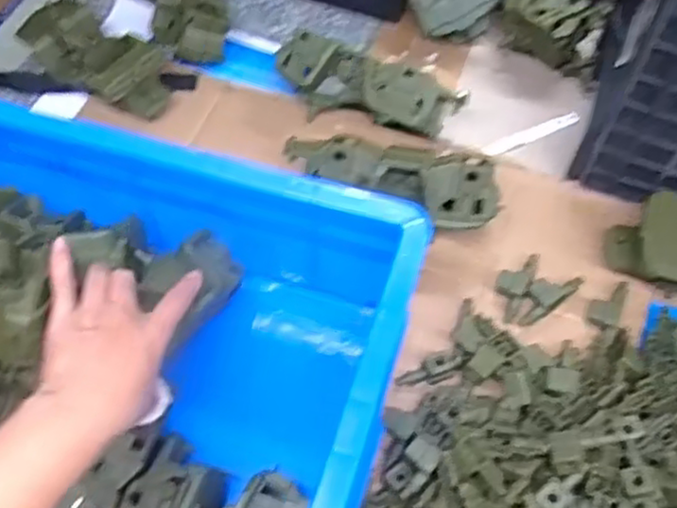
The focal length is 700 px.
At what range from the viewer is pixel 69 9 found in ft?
2.391

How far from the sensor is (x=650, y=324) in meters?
0.593

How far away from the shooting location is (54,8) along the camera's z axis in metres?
0.724

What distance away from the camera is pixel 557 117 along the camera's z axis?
28.02 inches

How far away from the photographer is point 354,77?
2.227 feet

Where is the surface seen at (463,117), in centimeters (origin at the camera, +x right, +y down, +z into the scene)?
(12.4, -13.6, 70.5)

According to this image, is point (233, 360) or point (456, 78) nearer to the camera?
point (233, 360)

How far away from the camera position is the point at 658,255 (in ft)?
1.841

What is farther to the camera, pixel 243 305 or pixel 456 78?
pixel 456 78

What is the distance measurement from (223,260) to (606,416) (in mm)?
320

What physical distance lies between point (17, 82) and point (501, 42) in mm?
520

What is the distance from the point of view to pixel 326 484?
0.401 metres

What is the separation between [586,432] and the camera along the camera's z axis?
515mm

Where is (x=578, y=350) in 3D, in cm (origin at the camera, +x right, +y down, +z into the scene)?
(19.3, 7.8, 57.2)

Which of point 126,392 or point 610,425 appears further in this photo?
point 610,425

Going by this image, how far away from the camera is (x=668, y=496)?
49.6 centimetres

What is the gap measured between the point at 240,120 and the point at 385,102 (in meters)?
0.162

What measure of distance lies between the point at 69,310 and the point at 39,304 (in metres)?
0.037

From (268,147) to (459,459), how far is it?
0.354 m

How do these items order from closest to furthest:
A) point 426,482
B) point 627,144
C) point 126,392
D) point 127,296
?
point 126,392 < point 127,296 < point 426,482 < point 627,144

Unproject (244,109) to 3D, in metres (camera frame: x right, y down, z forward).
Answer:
(-0.098, -0.151, 0.728)

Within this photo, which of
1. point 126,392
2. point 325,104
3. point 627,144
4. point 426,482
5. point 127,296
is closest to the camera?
point 126,392

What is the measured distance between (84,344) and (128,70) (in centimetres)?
36.0
